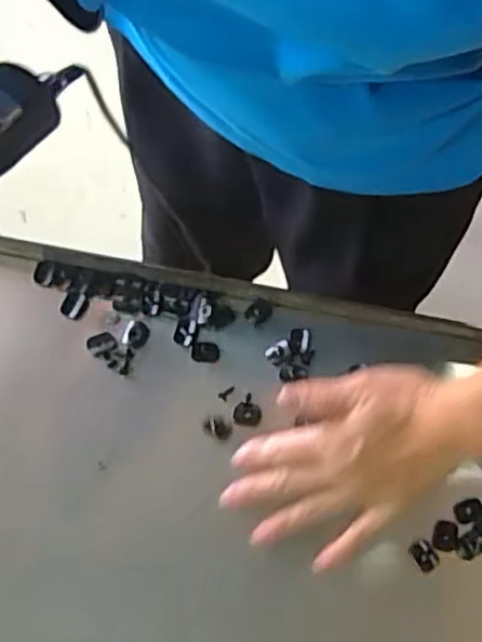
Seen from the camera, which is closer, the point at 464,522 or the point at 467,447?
the point at 467,447

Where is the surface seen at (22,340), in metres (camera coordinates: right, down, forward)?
(-0.154, 0.013, 0.539)

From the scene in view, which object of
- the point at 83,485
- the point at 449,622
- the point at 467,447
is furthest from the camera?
the point at 83,485

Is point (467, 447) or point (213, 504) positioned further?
point (213, 504)

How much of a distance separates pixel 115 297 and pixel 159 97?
0.17m

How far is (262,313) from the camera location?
52.2 cm

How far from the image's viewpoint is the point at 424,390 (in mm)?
415

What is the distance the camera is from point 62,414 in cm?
53.0

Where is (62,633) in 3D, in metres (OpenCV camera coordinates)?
(-0.109, 0.196, 0.481)

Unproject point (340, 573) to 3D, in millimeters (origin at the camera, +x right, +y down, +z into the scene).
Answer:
(70, 169, 479)

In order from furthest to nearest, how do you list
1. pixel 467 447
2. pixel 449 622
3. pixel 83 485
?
pixel 83 485, pixel 449 622, pixel 467 447

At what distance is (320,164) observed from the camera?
441 millimetres

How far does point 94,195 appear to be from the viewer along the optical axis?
4.545ft

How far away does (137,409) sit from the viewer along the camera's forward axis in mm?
518

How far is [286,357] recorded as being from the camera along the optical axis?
50.6cm

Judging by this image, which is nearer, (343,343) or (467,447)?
(467,447)

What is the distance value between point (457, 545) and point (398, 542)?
0.134 feet

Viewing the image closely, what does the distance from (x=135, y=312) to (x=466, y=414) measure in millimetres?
255

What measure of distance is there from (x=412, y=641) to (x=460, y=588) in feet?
0.15

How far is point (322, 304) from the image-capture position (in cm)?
51.6

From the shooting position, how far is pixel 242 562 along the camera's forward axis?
1.590ft

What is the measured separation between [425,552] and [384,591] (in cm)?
3.9
